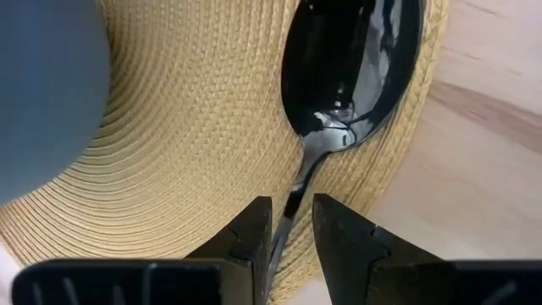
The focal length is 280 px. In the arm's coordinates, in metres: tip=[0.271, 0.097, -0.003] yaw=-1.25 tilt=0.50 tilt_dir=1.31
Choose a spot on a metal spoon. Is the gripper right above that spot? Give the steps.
Metal spoon: pixel (347, 69)
Spot straight below the gripper: (299, 197)
Error right in the image ≈ 0.019 m
Error up in the image ≈ 0.051 m
Image right, in the arm's axes = (cos(yaw), sin(yaw)) = (cos(-1.25), sin(-1.25)) = (0.315, -0.949)
Image up, in the arm's axes = (-sin(yaw), cos(yaw)) = (0.949, 0.315)
Move = error right × image right + error up × image up = 0.019 × (0.315, -0.949) + 0.051 × (0.949, 0.315) = (0.054, -0.002) m
New position = tip + move = (0.271, 0.097) + (0.054, -0.002) = (0.325, 0.095) m
Length of the move = √(0.054² + (-0.002)²) = 0.054 m
Lined up (within 0.02 m)? 0.054 ≥ 0.02, so no
